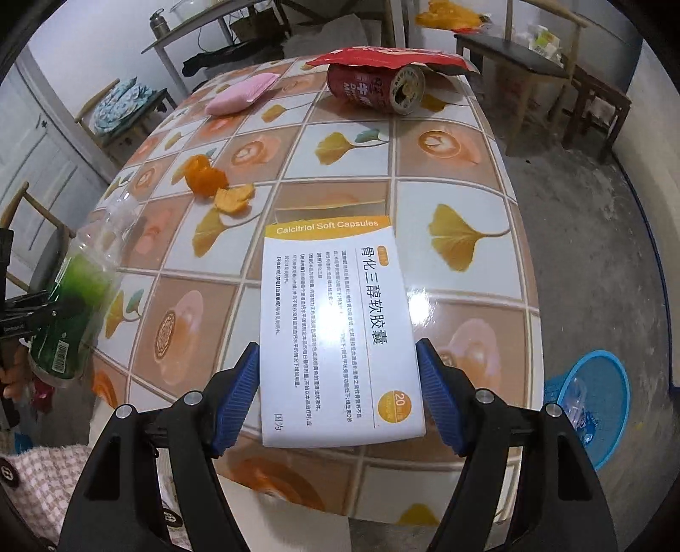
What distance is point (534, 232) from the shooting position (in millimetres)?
636

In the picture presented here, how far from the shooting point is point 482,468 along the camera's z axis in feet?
0.144

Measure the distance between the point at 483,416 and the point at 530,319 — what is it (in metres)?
0.108

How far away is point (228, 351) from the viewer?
0.508ft

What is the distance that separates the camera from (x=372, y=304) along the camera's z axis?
0.374 feet

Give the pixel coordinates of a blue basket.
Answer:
[595,399]

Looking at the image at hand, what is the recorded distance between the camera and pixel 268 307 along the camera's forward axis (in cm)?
11.9

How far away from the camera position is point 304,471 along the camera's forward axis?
117mm

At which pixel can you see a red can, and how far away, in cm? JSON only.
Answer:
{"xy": [374, 87], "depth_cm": 19.8}

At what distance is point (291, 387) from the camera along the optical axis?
0.101m

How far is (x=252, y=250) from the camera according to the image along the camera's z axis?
186mm

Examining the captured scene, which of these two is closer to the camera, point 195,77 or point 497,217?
point 497,217

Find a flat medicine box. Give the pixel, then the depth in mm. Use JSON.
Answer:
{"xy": [336, 327], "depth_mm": 111}

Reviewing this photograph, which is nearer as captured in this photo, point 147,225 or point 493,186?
point 493,186

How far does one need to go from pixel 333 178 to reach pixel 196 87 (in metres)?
1.854

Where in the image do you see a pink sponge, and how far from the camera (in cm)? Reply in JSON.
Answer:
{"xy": [242, 97], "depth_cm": 27.9}

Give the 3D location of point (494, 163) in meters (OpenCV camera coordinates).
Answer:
(0.143, -0.106, 0.190)

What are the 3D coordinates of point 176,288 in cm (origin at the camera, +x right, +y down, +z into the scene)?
(-13.2, 0.7, 18.6)

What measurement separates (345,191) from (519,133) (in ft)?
3.920

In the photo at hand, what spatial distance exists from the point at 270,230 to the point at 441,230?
109 millimetres
